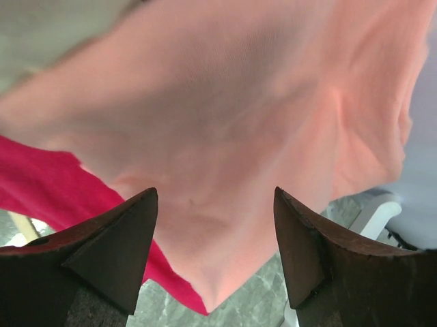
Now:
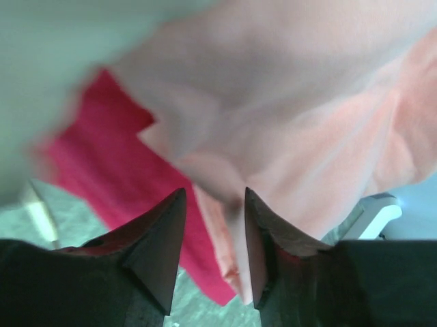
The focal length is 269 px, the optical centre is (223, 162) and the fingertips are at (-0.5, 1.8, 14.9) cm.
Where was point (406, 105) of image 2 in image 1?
[347, 101]
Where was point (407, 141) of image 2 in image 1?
[362, 138]
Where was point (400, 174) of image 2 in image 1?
[368, 171]
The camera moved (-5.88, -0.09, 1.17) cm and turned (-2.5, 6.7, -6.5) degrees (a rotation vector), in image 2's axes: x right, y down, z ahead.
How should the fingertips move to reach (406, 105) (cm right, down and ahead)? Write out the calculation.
Same point in image 1: (347, 101)
Lens distortion: small
With the camera's turn undone = (347, 101) rotated by (2.5, -6.7, 6.5) degrees = (318, 104)
Shift in x = 318 - 406 = -88 px
Pixels from centre = 318 - 223 = 95 px
Depth = (focal length × move right - pixels from centre × move ahead) / shift = (269 × (-5.88) - 95 × 1.17) / (-88) = (-1581.72 - 111.15) / (-88) = -1692.87 / (-88) = 19.2 cm
Right of the camera = (x - centre x) × depth / focal length = (406 - 223) × 19.2 / 269 = 13.1 cm
Down from the camera = (y - centre y) × depth / focal length = (105 - 162) × 19.2 / 269 = -4.1 cm
From the fingertips = (right, down, depth) - fingertips = (13.1, -4.1, 19.2) - (-0.5, 1.8, 14.9) = (13.6, -5.9, 4.3) cm
Is that point where the fingertips would close? no
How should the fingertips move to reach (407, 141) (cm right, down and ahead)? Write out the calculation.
Same point in image 1: (362, 138)
Lens distortion: small
With the camera's turn undone = (362, 138) rotated by (2.5, -6.7, 6.5) degrees = (327, 141)
Shift in x = 327 - 407 = -80 px
Pixels from centre = 327 - 223 = 104 px
Depth = (focal length × move right - pixels from centre × move ahead) / shift = (269 × (-5.88) - 104 × 1.17) / (-80) = (-1581.72 - 121.68) / (-80) = -1703.4 / (-80) = 21.3 cm
Right of the camera ≈ 14.8 cm
Down from the camera ≈ -1.7 cm
From the fingertips = (right, down, depth) - fingertips = (14.8, -1.7, 21.3) - (-0.5, 1.8, 14.9) = (15.3, -3.5, 6.4) cm
Is that point where the fingertips would close? no
